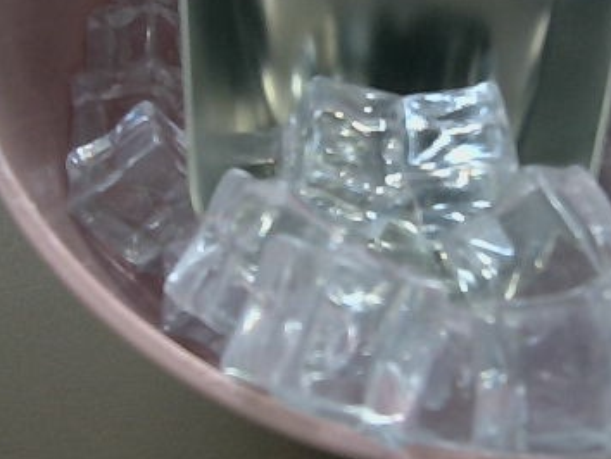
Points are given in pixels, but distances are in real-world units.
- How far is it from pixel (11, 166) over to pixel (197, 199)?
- Pixel (11, 166) and pixel (197, 199) sit about 1.4in from each other.
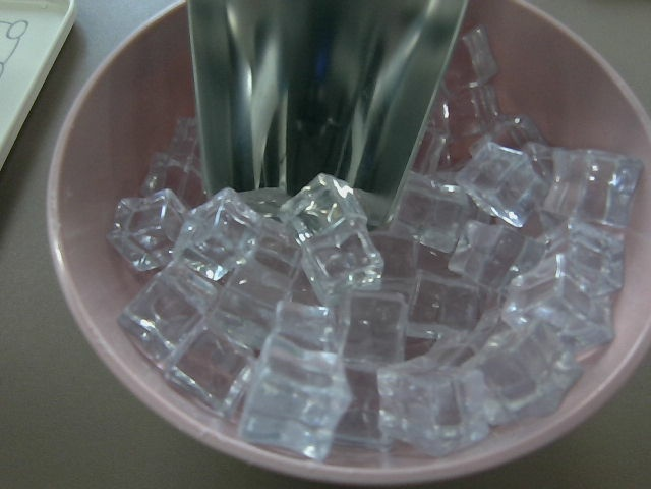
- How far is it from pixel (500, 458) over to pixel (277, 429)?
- Pixel (500, 458) and pixel (277, 429) sit about 2.4in from each other.
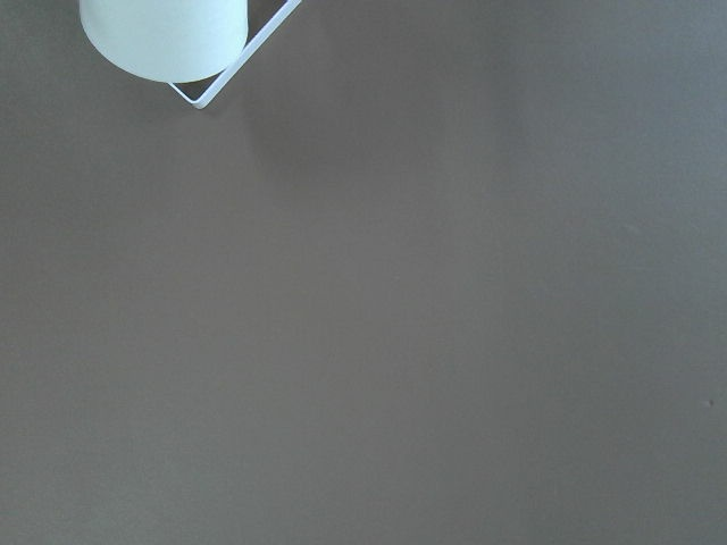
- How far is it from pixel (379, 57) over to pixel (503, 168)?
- Pixel (379, 57) and pixel (503, 168) sit about 4.3in from each other.
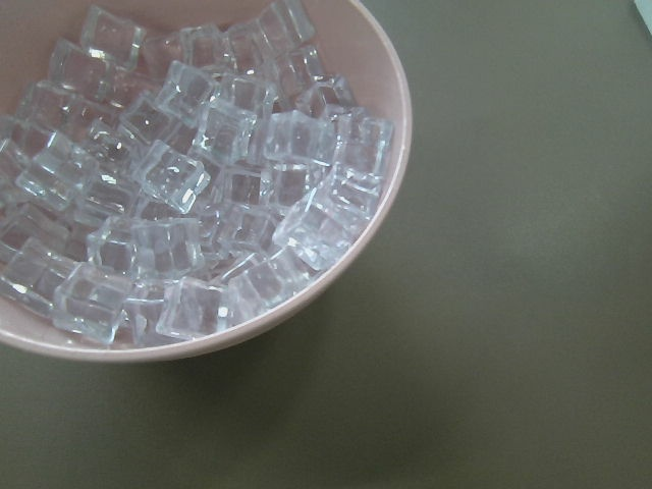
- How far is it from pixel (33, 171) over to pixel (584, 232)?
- Pixel (33, 171) and pixel (584, 232) sit about 11.6in from each other.
